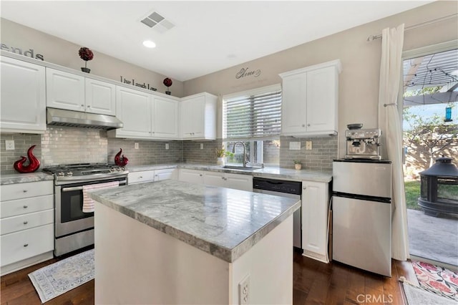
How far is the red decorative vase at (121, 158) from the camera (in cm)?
326.0
